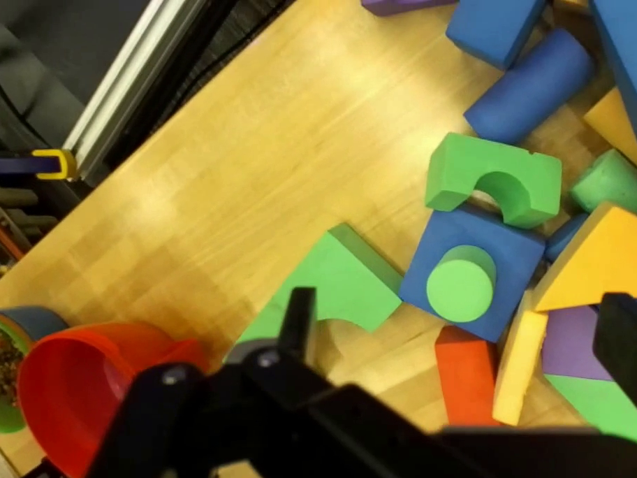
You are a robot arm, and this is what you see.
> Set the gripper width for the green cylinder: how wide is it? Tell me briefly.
Just about 39 millimetres.
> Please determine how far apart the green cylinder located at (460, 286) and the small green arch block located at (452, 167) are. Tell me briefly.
Approximately 71 millimetres.
